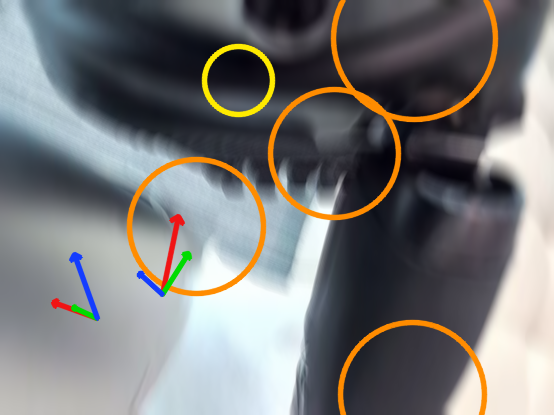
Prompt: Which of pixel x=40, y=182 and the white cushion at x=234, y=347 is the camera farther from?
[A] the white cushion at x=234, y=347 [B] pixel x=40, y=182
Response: A

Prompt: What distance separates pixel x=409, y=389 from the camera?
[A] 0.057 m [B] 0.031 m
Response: A

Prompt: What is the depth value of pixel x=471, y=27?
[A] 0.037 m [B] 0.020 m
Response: A

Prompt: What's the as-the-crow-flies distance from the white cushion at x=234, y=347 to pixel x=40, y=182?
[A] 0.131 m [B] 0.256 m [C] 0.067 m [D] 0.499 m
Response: B

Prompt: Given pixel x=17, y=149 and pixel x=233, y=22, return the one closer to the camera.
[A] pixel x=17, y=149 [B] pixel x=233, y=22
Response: B

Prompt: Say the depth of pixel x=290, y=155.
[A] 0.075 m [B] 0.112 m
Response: A

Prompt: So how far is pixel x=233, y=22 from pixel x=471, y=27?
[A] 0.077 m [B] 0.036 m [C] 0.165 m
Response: B

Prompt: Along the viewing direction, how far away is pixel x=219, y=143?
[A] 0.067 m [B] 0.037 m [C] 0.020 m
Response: A

